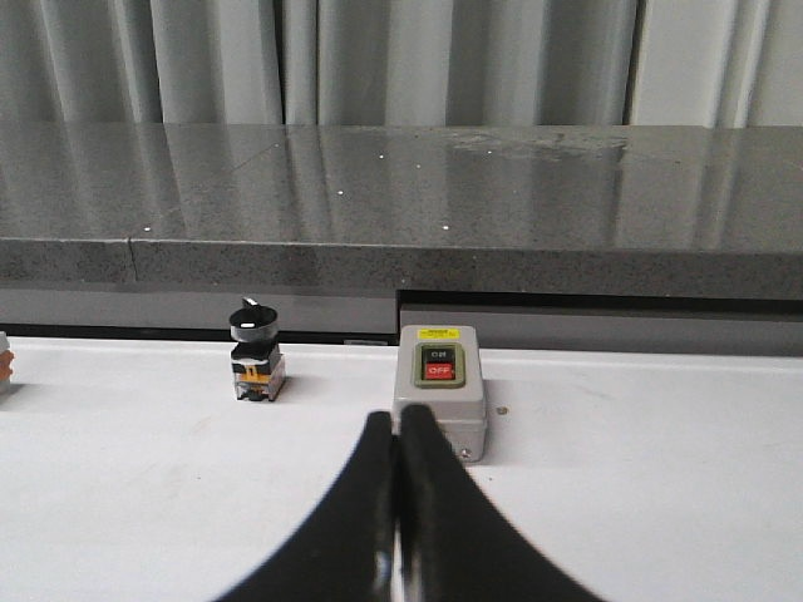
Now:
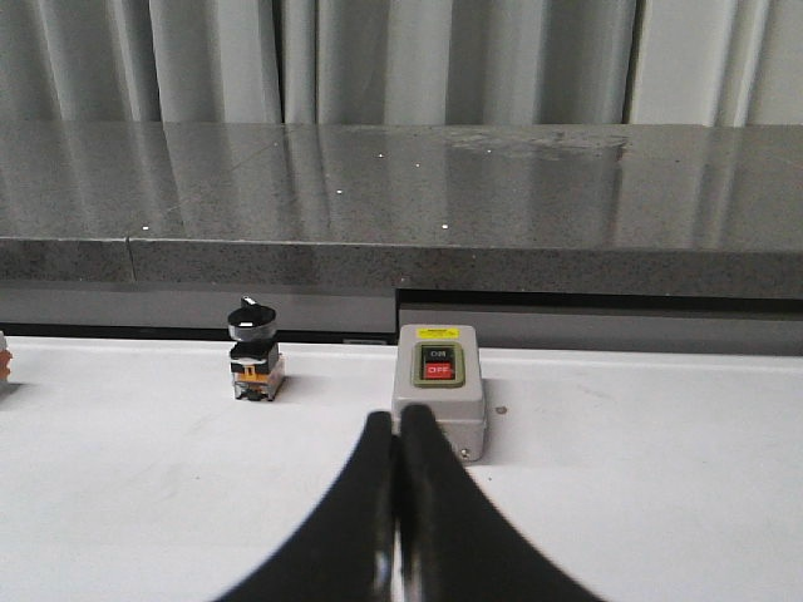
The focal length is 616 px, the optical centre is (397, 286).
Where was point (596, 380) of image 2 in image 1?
[597, 381]
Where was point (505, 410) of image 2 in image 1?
[505, 411]
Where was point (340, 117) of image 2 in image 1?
[341, 118]
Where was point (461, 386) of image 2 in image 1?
[461, 387]
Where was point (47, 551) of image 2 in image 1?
[48, 550]
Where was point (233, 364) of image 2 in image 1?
[235, 364]
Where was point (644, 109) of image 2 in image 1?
[644, 111]
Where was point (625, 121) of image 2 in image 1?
[626, 122]
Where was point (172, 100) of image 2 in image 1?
[173, 102]
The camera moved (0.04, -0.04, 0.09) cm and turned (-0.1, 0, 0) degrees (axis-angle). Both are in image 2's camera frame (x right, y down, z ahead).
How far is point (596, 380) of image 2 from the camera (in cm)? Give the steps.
Same point in image 1: (597, 381)
Lens distortion: small
Without the rotation = (597, 381) rotated by (0.1, 0, 0) degrees = (597, 380)
Shift in x = 597 − 596 = 1 px, too small to triangulate
Depth ≈ 48.4 cm
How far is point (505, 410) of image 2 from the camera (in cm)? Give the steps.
Same point in image 1: (505, 411)
Lens distortion: small
Without the rotation = (505, 411) rotated by (0.1, 0, 0) degrees = (505, 410)
Shift in x = 505 − 505 = 0 px, too small to triangulate
Depth ≈ 44.9 cm
